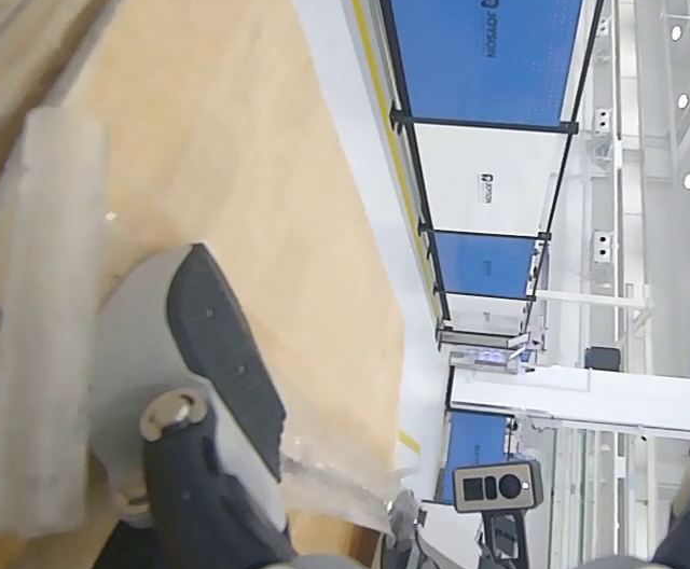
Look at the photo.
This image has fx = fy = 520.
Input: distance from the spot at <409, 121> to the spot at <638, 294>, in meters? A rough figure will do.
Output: 5.02 m.
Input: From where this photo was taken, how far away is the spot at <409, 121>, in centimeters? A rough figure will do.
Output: 306 cm.
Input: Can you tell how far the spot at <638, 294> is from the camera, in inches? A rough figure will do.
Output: 251 in.
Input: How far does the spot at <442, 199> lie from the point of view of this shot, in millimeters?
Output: 3716 mm.
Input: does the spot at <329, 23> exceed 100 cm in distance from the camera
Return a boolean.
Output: True
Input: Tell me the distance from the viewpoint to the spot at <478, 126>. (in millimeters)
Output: 2967 mm.
